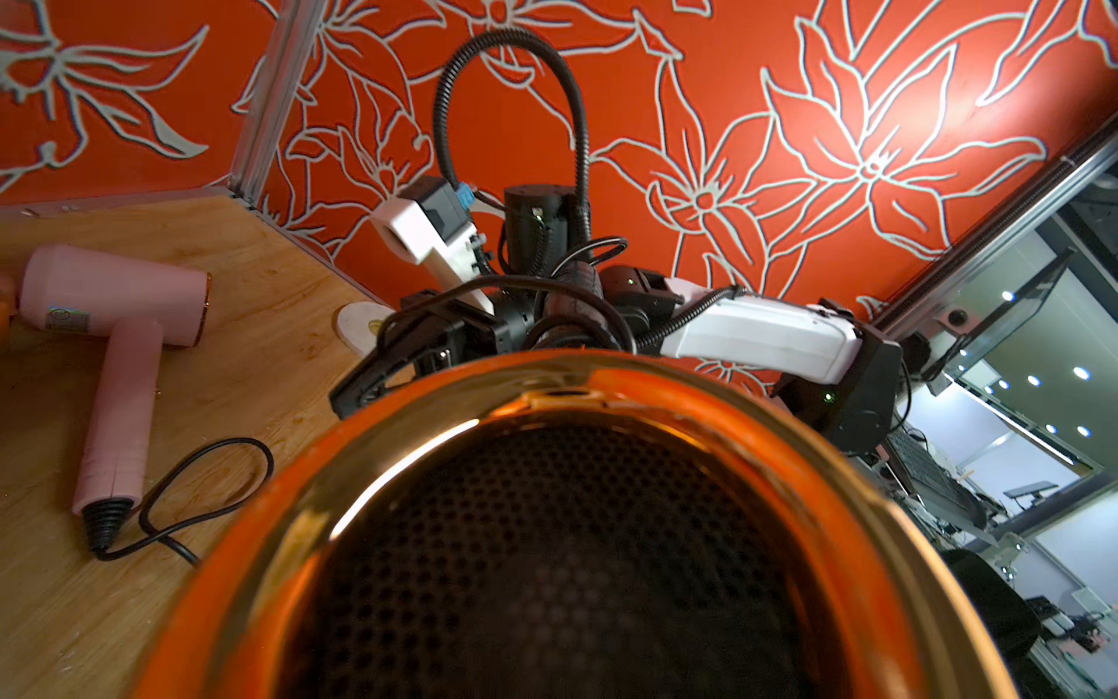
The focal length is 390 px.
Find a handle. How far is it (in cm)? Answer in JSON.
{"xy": [114, 457], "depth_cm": 29.4}
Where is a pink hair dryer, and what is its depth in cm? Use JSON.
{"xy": [137, 302], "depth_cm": 35.7}
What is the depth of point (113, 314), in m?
0.350
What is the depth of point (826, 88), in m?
0.570
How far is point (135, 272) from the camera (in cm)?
36.3
